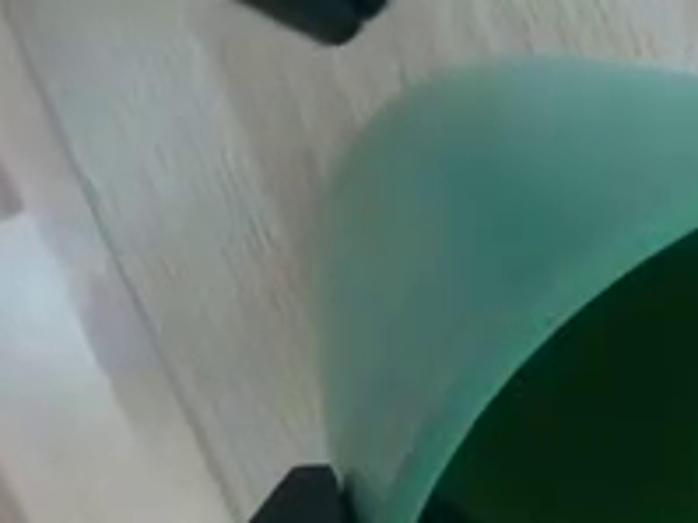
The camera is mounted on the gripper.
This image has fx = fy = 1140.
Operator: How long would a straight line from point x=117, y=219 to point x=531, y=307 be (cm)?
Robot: 14.7 centimeters
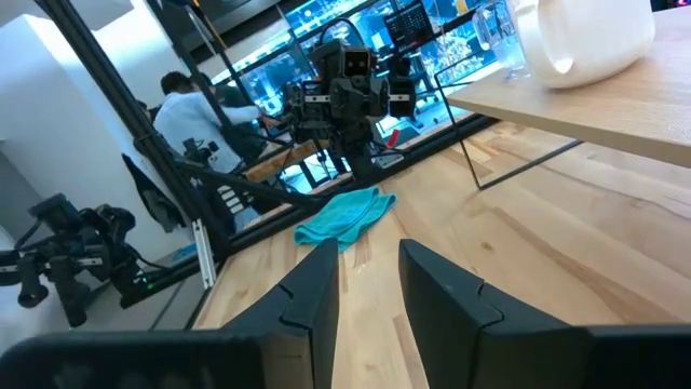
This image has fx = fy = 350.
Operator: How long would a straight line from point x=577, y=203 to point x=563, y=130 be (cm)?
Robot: 19.2 centimeters
